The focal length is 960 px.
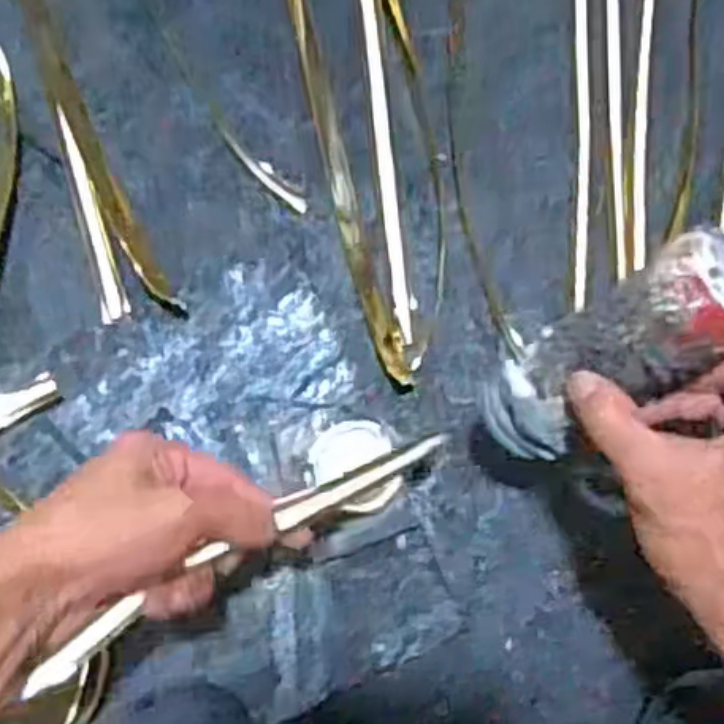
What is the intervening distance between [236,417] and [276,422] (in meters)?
0.022

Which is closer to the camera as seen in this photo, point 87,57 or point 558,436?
point 558,436

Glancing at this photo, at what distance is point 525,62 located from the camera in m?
0.610

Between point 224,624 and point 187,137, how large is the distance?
0.287m

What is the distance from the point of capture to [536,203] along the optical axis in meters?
0.594

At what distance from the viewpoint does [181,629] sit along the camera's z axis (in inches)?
20.20

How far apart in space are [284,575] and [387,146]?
0.256 meters

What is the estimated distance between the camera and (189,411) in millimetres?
534

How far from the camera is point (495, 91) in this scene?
61.5 centimetres

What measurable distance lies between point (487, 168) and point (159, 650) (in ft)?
1.139

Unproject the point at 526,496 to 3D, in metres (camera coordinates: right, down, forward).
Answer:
(0.095, 0.078, 0.549)

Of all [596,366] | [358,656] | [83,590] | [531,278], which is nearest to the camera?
[83,590]

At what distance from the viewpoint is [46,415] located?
1.720 feet

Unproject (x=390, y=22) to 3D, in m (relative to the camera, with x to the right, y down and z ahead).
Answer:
(0.017, -0.196, 0.589)

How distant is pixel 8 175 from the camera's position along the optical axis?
1.875 ft

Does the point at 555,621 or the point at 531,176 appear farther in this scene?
the point at 531,176

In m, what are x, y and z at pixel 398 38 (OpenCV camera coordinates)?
(0.021, -0.187, 0.587)

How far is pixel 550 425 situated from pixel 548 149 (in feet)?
0.699

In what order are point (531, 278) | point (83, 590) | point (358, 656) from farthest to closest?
point (531, 278) > point (358, 656) > point (83, 590)

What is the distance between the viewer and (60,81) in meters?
0.579

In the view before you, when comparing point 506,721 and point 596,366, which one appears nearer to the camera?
point 596,366

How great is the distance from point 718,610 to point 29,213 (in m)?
0.424

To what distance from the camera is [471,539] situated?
54.6 centimetres
